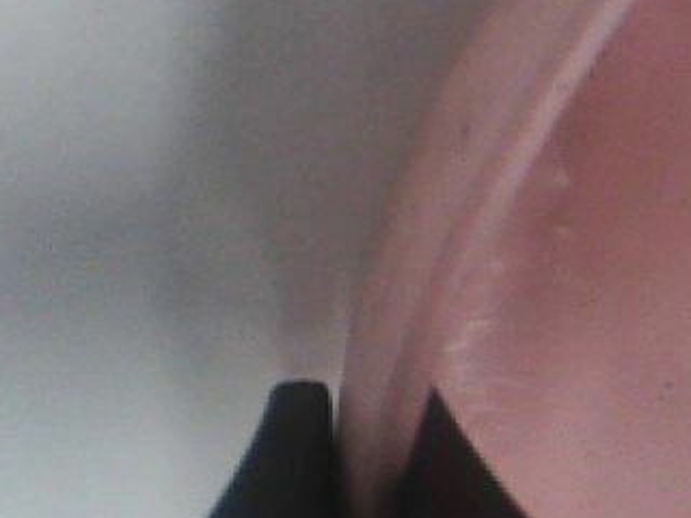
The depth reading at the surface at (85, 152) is 12.8 cm.
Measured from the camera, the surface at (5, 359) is 13.7 cm away.
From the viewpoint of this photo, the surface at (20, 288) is 13.4 cm away.
